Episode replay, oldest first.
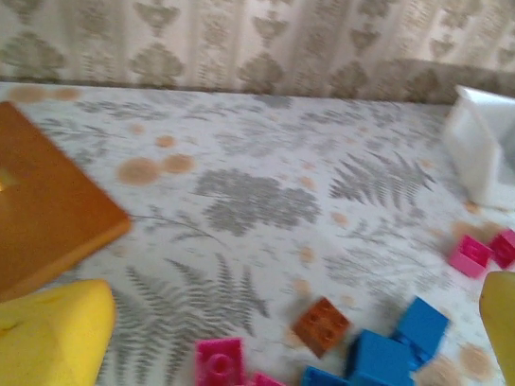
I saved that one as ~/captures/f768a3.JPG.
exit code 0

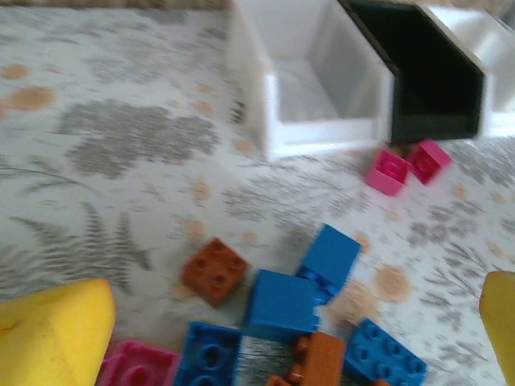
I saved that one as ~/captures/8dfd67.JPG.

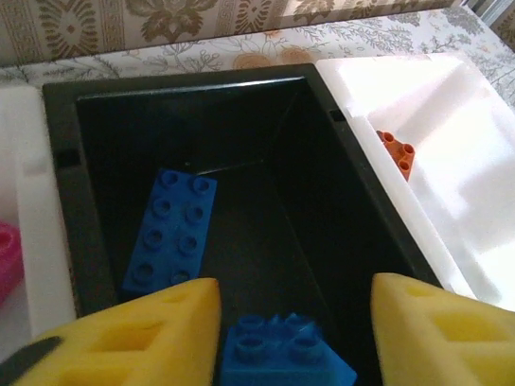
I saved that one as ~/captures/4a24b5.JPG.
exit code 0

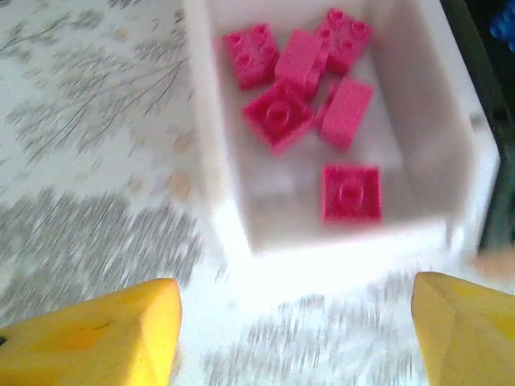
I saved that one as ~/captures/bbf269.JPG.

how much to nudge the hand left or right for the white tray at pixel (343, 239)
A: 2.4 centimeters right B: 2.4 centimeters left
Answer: A
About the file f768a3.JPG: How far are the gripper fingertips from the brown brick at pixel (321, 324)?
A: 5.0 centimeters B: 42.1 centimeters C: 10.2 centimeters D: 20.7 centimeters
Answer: D
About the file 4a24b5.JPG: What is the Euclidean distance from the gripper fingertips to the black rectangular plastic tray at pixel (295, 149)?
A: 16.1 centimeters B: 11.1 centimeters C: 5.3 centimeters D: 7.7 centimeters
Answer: B
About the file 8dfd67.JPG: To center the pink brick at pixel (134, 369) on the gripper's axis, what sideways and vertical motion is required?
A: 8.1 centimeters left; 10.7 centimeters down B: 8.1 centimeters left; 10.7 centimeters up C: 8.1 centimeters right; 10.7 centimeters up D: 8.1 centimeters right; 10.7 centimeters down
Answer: A
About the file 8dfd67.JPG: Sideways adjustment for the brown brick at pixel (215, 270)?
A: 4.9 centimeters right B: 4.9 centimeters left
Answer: B
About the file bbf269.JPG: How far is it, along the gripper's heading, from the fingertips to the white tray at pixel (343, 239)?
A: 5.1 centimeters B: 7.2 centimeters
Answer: B
